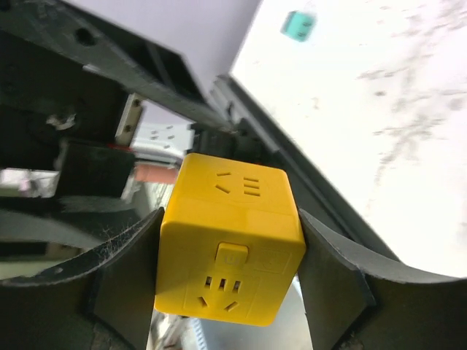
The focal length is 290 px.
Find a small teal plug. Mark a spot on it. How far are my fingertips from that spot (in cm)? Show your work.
Where the fingertips would meet: at (228, 215), depth: about 14.9 cm
Small teal plug: at (298, 25), depth: about 49.8 cm
Forward = object depth - fingertip depth = 49.8 - 14.9 = 34.9 cm
Right of the fingertips: about 11.9 cm
Down from the fingertips: about -28.6 cm
Distance = sqrt(forward^2 + right^2 + down^2) = sqrt(34.9^2 + 11.9^2 + (-28.6)^2) = 46.7 cm
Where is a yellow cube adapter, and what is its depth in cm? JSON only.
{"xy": [232, 241], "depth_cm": 11.2}
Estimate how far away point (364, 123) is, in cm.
39.5
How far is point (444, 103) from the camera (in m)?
0.315
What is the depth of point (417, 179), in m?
0.330
